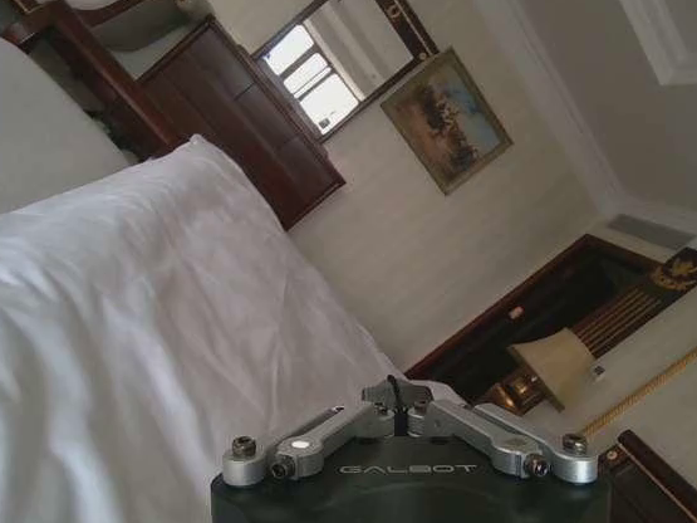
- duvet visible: Y.
